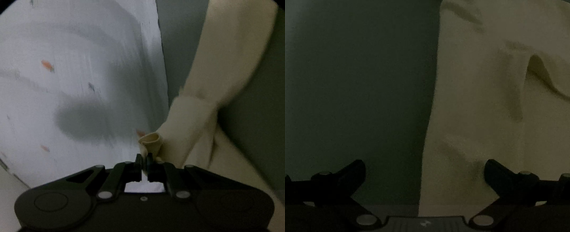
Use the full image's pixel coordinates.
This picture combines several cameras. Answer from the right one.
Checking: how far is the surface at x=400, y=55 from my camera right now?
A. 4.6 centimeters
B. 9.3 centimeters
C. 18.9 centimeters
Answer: C
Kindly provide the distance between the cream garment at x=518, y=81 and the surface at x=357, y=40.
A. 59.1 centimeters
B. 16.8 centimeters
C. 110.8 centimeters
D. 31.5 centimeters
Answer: B
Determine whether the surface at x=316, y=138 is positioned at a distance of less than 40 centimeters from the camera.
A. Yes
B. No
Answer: A
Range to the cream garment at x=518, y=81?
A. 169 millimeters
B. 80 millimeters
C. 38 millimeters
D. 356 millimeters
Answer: A
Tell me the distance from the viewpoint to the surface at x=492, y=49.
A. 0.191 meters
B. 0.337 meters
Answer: A
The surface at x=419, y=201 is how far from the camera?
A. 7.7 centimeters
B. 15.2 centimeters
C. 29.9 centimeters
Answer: B
